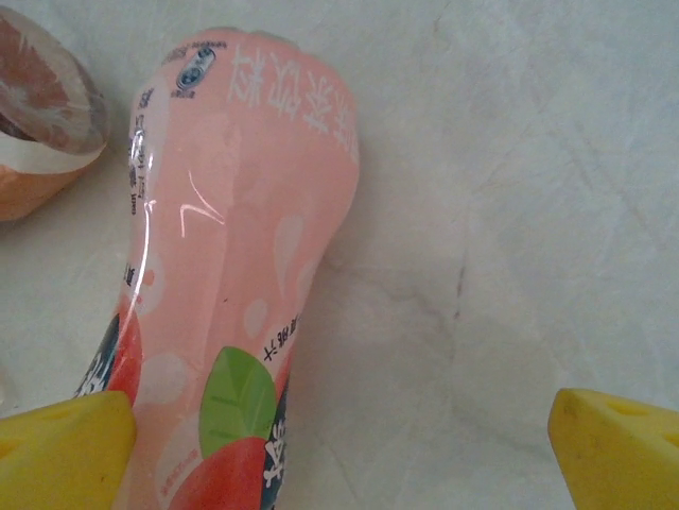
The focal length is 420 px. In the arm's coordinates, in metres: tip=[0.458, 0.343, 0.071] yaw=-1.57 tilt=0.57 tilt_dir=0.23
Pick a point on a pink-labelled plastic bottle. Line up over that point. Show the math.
Pink-labelled plastic bottle: at (224, 276)
Where the gripper would land: (362, 372)
Offset right in the picture: about -0.027 m
Offset up in the picture: about 0.031 m
Picture right, in the arm's axes = (cos(yaw), sin(yaw)) = (cos(-1.57), sin(-1.57)) = (0.001, -1.000)
Picture up, in the arm's axes = (-sin(yaw), cos(yaw)) = (1.000, 0.001)
Move = offset right * picture right + offset up * picture up = -0.027 * (0.001, -1.000) + 0.031 * (1.000, 0.001) = (0.031, 0.027) m
Goal = tip + move = (0.458, 0.343) + (0.031, 0.027) = (0.489, 0.370) m
Length of the move = sqrt(0.031^2 + 0.027^2) = 0.041 m
Lined up before moving (within 0.02 m)? 0.041 >= 0.02, so no
